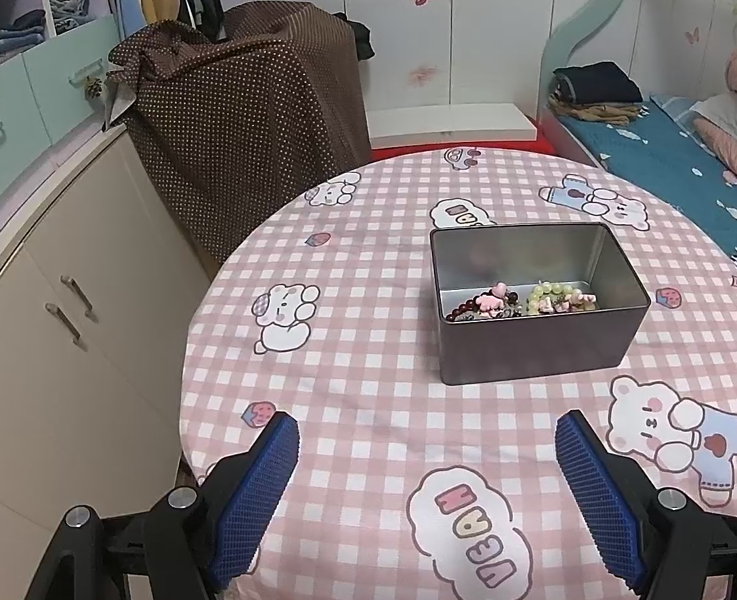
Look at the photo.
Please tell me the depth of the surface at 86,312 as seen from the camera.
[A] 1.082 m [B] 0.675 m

B

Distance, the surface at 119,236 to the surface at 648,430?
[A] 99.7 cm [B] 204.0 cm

A

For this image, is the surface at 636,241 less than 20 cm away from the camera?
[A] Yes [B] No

B

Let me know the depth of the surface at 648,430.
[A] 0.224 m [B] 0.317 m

A

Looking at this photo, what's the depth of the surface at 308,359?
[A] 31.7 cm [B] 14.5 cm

A

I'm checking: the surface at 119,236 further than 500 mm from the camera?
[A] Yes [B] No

A

